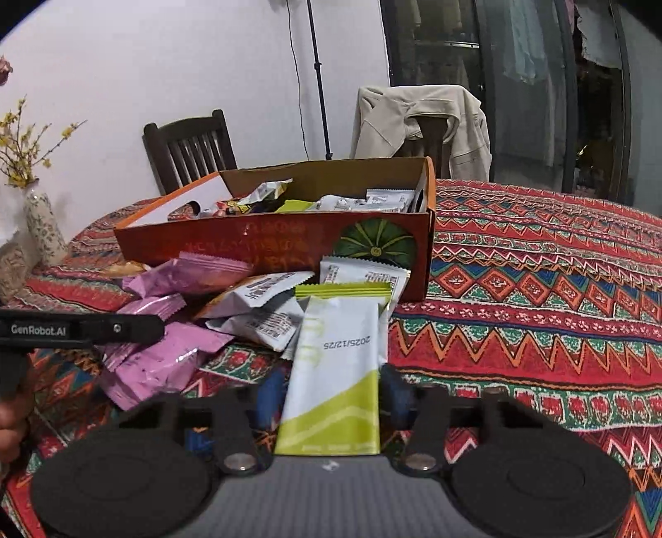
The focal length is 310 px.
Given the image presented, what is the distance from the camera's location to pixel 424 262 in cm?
20.2

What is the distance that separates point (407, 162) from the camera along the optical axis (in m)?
0.360

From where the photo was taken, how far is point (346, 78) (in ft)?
4.603

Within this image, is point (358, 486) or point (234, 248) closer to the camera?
point (358, 486)

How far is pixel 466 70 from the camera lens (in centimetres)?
140.0

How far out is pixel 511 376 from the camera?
0.503ft

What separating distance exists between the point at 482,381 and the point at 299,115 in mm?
1751

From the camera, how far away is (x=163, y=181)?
0.815 meters

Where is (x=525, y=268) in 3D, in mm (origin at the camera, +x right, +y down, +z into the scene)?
(179, -28, 243)

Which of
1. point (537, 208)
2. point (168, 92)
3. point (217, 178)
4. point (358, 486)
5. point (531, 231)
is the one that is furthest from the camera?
point (168, 92)

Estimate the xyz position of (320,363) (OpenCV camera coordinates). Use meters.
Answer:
(-0.005, 0.028, 0.130)

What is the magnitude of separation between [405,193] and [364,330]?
287 mm

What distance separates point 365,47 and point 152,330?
1.853 meters

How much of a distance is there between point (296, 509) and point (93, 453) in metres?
0.047

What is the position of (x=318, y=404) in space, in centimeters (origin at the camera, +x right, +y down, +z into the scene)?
(-0.5, 4.0, 11.3)

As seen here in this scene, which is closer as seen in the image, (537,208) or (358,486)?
(358,486)

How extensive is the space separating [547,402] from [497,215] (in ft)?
0.943

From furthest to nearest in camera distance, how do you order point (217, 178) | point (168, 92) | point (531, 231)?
point (168, 92), point (217, 178), point (531, 231)

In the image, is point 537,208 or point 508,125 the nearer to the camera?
point 537,208

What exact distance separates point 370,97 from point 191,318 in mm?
1123

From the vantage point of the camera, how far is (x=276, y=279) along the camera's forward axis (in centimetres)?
21.5

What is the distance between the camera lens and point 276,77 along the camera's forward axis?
1.267 meters

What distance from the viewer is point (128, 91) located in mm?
610
